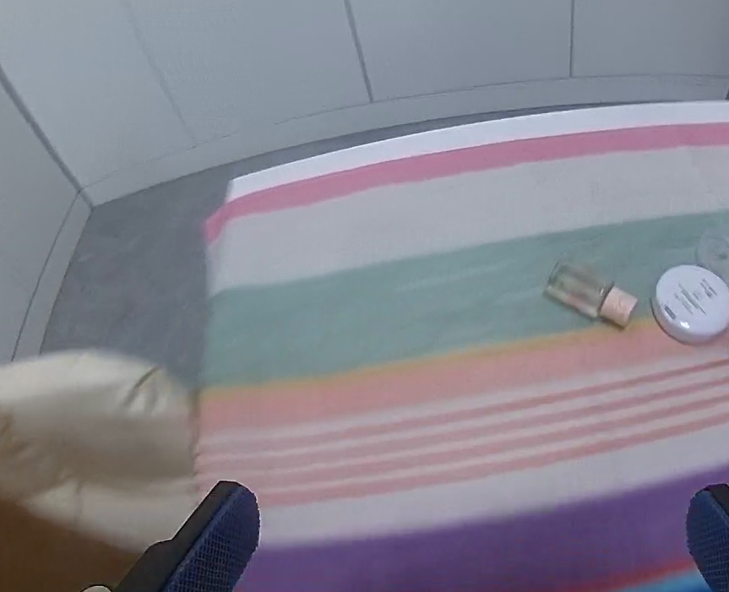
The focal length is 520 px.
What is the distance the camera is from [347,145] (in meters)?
1.22

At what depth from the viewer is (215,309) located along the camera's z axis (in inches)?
15.66

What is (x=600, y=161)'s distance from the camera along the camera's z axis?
0.39 m

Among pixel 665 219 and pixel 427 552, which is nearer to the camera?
pixel 427 552

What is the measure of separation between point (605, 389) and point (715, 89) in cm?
119.7

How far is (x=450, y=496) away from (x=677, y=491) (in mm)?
131

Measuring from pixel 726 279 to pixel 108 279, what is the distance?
1271 millimetres

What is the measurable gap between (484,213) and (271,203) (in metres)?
0.19

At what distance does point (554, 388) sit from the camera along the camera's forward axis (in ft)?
0.97

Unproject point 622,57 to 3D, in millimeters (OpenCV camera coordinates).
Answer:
(565, -572, 1005)

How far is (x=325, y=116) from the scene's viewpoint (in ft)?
3.95

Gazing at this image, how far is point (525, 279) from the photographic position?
1.130 ft

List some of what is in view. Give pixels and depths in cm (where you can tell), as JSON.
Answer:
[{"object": "pink cap", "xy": [617, 306], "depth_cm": 29.4}, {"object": "striped cloth", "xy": [475, 447], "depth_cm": 28.8}, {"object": "cream cushioned chair", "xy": [19, 421]}, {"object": "white round compact", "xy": [694, 305], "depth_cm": 28.3}]

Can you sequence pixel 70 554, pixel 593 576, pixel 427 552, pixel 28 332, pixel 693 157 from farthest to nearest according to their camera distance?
pixel 28 332 → pixel 693 157 → pixel 427 552 → pixel 593 576 → pixel 70 554

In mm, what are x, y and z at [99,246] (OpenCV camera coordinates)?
(-735, -147, 1292)

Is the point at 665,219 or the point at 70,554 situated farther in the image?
the point at 665,219

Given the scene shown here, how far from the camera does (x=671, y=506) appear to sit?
233 millimetres

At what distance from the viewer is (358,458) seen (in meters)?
0.30
